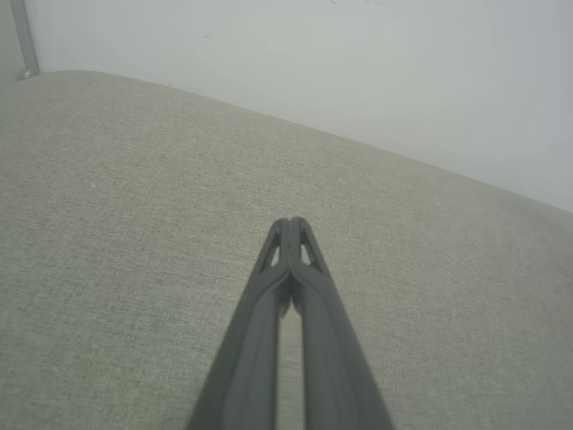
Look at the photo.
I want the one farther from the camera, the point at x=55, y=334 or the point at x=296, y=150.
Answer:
the point at x=296, y=150
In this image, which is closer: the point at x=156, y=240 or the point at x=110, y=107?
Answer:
the point at x=156, y=240
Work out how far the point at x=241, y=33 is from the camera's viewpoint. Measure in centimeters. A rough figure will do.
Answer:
54 cm
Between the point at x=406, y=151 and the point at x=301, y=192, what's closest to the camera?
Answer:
the point at x=301, y=192
